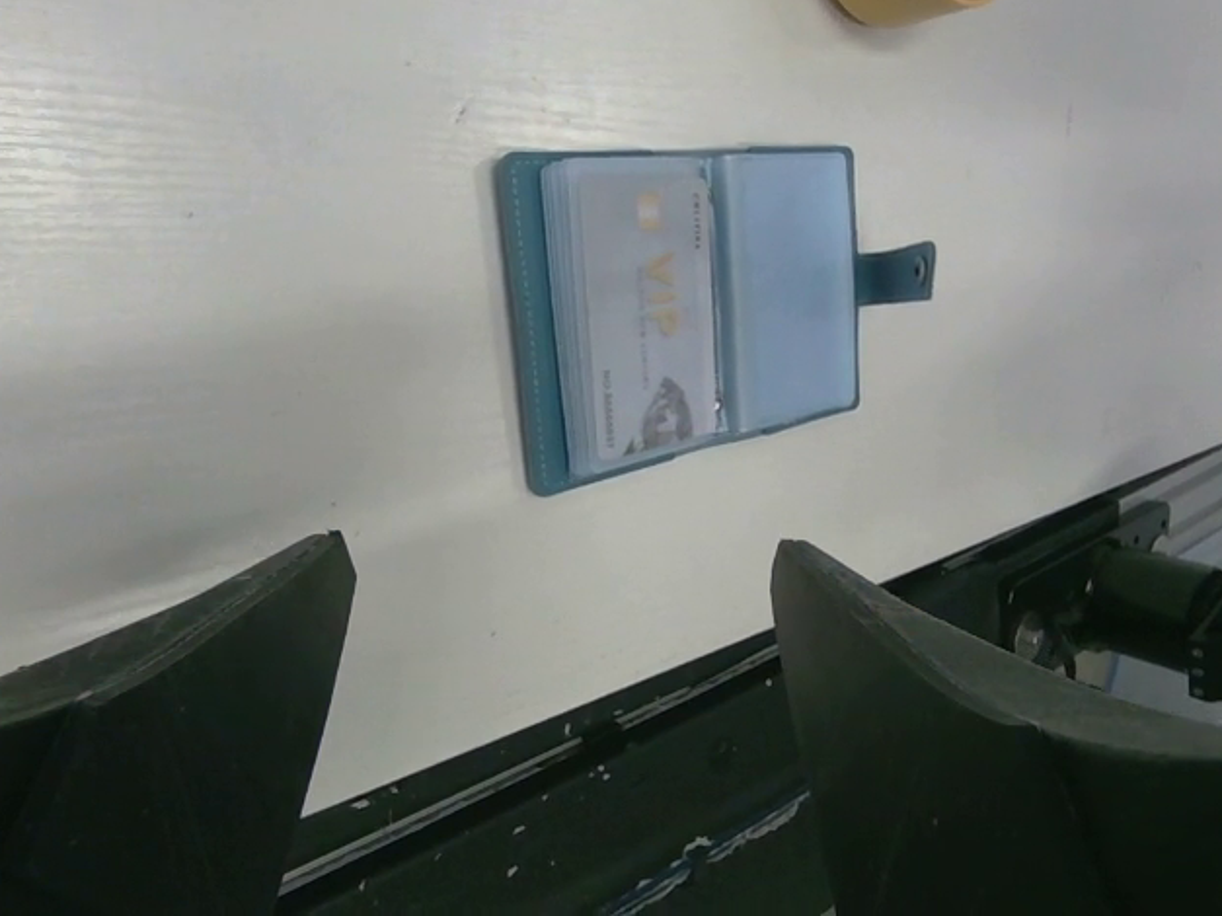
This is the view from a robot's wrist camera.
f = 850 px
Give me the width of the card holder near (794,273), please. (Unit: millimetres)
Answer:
Just about 100 millimetres.
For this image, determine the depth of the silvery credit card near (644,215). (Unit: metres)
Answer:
Roughly 0.265 metres.
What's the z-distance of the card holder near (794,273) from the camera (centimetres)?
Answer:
It's 30.9 centimetres away.
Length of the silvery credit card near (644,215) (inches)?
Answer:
It's about 3.5 inches long.
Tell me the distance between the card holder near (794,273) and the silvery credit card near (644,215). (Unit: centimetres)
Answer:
Straight line: 7.3 centimetres.
